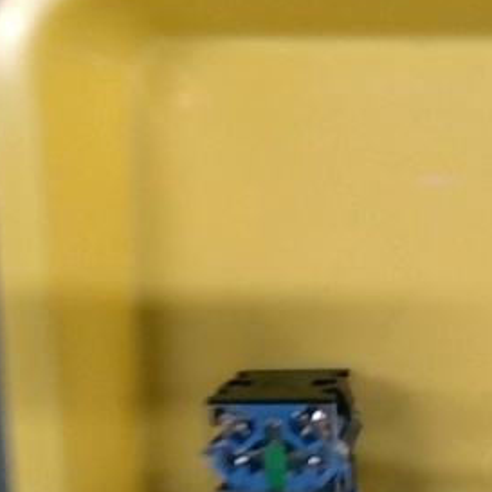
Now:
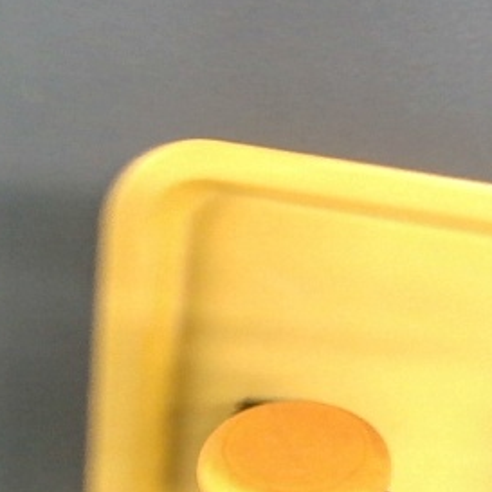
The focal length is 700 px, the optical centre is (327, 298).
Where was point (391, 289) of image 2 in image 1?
[458, 156]
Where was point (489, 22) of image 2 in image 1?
out of view
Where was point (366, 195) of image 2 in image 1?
out of view
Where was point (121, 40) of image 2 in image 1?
out of view
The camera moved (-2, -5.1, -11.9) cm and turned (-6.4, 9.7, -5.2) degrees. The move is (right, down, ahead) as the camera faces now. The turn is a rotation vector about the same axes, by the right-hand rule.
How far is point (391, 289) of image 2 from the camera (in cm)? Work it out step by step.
Same point in image 1: (458, 156)
Lens distortion: small
Corrected for the turn = (458, 156) rotated by (6.4, -9.7, 5.2) degrees = (356, 83)
Shift in y = 83 − 289 = -206 px
Pixels from centre = 83 − 298 = -215 px
Depth = (focal length × move down − pixels from centre × move ahead) / shift = (700 × (-5.1) − (-215) × (-11.9)) / (-206) = (-3570 − 2558.5) / (-206) = -6128.5 / (-206) = 29.8 cm
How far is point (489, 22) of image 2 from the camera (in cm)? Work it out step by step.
Same point in image 1: out of view, so can't triangulate
Depth by eye ≈ 26.7 cm
